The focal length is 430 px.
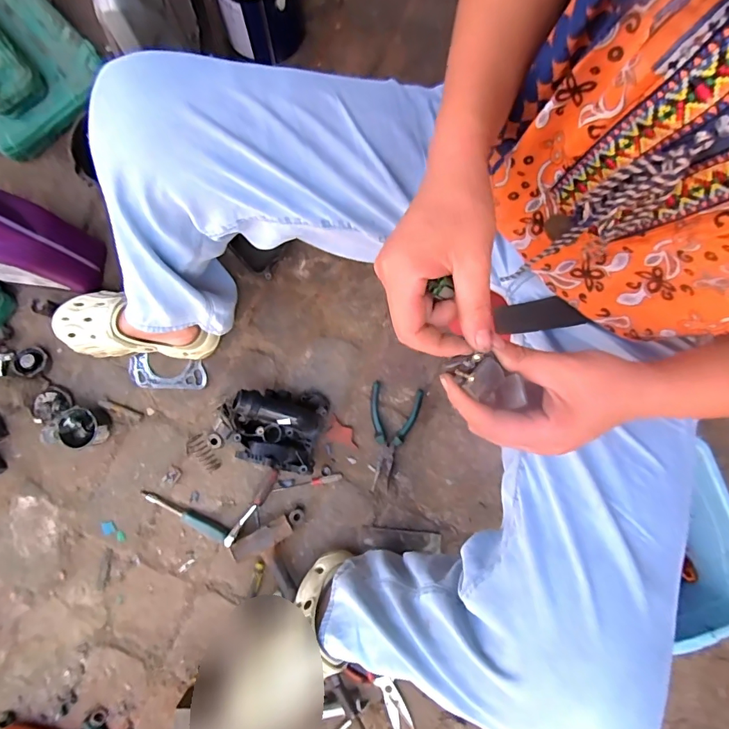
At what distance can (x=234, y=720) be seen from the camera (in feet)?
1.96

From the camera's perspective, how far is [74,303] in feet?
2.32

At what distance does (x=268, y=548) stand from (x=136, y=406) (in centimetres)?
33.8

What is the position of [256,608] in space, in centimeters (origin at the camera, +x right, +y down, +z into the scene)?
(-17.9, 40.4, 72.1)

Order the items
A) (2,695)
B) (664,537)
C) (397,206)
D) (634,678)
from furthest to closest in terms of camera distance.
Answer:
(2,695) → (397,206) → (664,537) → (634,678)

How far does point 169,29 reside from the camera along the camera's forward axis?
0.65m

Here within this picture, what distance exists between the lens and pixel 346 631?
0.58m

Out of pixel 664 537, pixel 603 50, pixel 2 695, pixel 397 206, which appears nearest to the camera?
pixel 603 50

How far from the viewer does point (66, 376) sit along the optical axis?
0.75 meters

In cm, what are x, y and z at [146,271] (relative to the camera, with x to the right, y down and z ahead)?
(-26.2, -11.2, 52.1)

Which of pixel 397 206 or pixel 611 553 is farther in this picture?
pixel 397 206

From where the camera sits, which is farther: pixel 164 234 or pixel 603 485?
pixel 164 234

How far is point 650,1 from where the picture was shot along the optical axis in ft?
0.66

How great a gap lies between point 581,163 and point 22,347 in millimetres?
878

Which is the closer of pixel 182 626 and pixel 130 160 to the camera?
pixel 130 160

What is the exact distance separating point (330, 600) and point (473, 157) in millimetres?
605

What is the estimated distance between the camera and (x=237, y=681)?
2.082ft

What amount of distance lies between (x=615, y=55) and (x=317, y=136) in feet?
0.73

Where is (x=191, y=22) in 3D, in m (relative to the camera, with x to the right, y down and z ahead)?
(-0.328, -0.647, 0.822)

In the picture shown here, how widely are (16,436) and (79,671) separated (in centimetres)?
39.6

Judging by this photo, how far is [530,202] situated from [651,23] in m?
0.15

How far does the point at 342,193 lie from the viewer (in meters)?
0.39

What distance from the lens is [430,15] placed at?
2.721 ft
